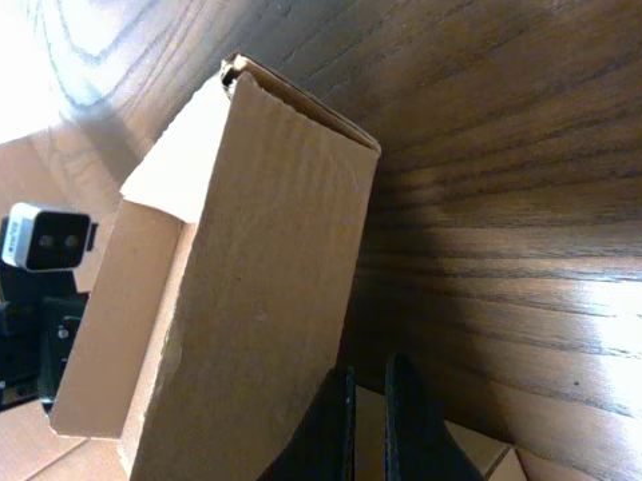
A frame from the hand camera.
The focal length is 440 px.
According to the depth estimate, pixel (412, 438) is 6.1 cm from the camera.
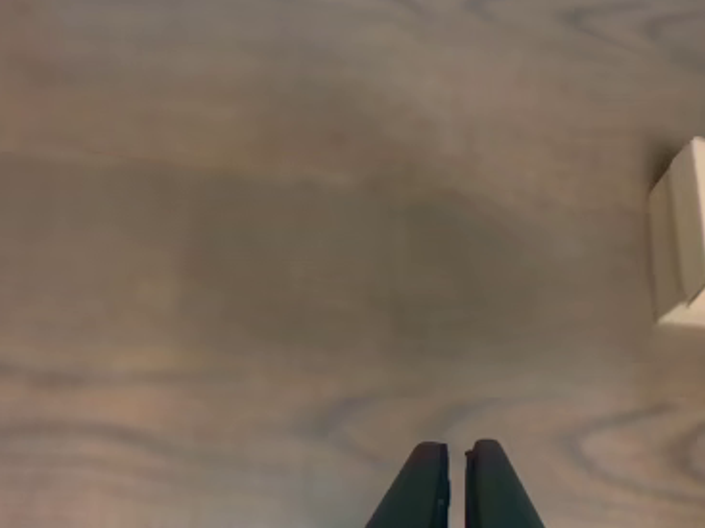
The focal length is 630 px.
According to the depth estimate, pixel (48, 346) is 54.5 cm from the camera.
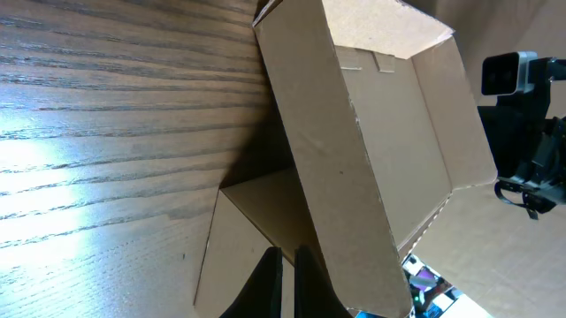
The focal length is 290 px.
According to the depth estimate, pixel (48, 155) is 10.1 cm from the camera.
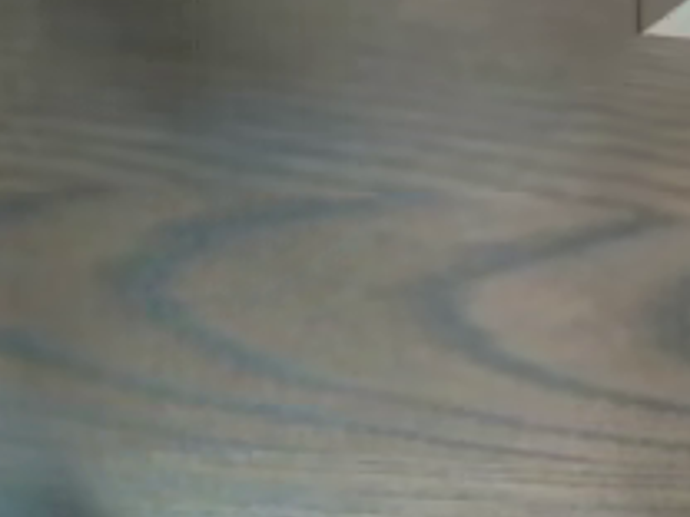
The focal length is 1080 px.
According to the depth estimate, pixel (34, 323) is 37.4 cm from the camera.
